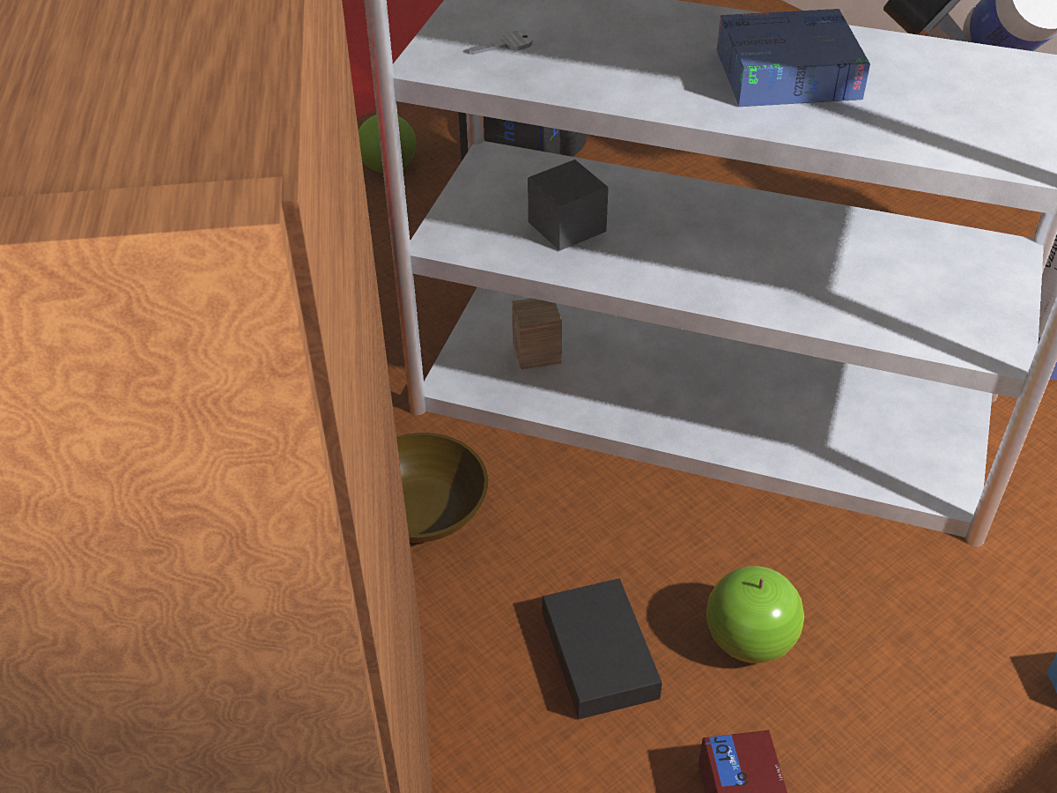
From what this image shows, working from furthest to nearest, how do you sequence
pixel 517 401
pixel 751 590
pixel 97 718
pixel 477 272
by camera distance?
pixel 517 401
pixel 477 272
pixel 751 590
pixel 97 718

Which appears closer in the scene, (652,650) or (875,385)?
(652,650)

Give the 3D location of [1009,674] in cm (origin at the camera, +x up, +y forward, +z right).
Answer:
(-19.5, 86.2, 33.8)

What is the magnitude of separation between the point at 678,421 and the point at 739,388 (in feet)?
0.222

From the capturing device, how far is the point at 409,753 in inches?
21.13

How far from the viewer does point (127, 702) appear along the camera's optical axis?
1.215 ft

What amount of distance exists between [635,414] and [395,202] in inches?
10.86

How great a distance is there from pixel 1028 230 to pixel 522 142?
0.512 m

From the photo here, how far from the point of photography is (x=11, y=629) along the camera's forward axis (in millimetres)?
339

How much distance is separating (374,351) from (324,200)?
0.215m

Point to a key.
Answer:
(506, 42)

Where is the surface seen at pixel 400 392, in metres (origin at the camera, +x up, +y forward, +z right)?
(0.003, 1.070, -0.112)

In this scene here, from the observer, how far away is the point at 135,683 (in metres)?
0.364

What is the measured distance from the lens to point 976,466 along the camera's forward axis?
3.208ft

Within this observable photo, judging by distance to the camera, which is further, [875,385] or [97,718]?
[875,385]

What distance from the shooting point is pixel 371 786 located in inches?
16.63

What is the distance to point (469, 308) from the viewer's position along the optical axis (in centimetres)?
112.1

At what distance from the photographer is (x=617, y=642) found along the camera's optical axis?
85.7 centimetres
